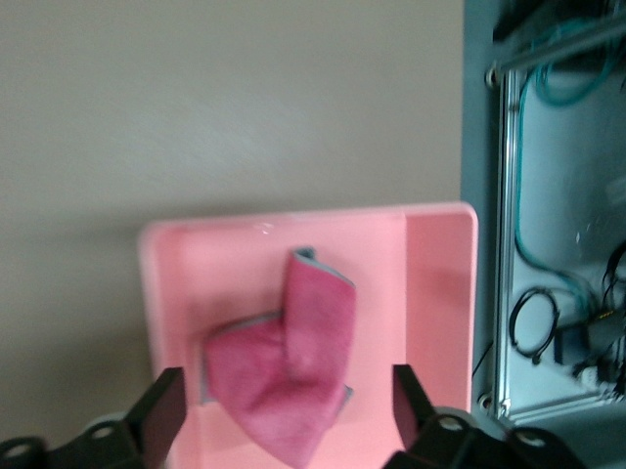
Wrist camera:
Query: In this picture, how far from the camera is the cloth at (315, 327), in centimetres?
Result: 35.5 cm
Query: does the camera sit more than 50 cm from the bin at (440, 294)
Write 1 for yes and 0 for no.
Result: 0
Query: What depth would a depth sensor at the camera report for the point at (86, 27), in centimetres?
Result: 30.2 cm
